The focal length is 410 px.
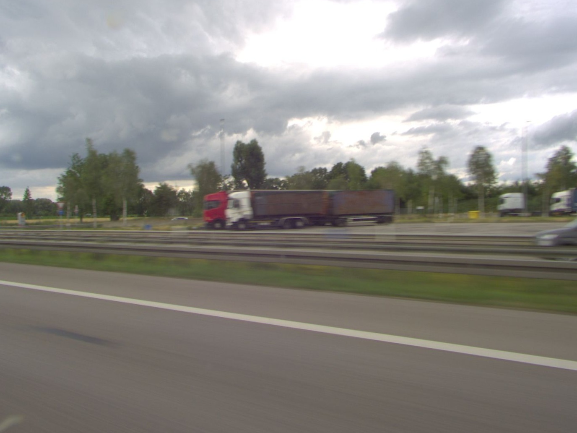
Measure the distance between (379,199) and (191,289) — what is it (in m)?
37.3

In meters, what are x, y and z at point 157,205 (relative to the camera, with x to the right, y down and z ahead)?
(-24.75, -2.01, 76.45)

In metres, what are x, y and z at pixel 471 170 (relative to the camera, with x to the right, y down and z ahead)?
(23.36, -5.64, 54.01)

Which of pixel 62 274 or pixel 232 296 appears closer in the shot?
pixel 232 296

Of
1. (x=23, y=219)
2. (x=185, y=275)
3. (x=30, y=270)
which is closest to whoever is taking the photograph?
(x=185, y=275)

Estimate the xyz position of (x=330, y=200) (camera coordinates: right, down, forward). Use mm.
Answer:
(4417, -1617, 44387)

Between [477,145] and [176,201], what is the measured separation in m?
52.3

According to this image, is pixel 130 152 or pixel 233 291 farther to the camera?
pixel 130 152

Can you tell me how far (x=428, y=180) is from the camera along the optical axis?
53329 millimetres

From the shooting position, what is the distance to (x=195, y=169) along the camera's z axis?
5236cm

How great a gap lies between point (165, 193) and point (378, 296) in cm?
7316

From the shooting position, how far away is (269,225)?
41.4 metres

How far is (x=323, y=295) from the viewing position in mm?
8344

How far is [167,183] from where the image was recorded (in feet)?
251

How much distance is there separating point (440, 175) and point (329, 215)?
22.9 meters

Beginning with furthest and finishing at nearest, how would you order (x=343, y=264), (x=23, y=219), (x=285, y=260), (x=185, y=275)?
(x=23, y=219)
(x=185, y=275)
(x=285, y=260)
(x=343, y=264)

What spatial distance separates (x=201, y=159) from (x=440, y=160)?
3070 centimetres

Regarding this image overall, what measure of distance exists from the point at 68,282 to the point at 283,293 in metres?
5.34

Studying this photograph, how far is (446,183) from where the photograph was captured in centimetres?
5866

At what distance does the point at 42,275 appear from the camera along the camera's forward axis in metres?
11.0

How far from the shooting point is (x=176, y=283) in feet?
32.0

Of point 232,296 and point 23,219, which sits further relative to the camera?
point 23,219

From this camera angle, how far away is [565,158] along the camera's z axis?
7274cm
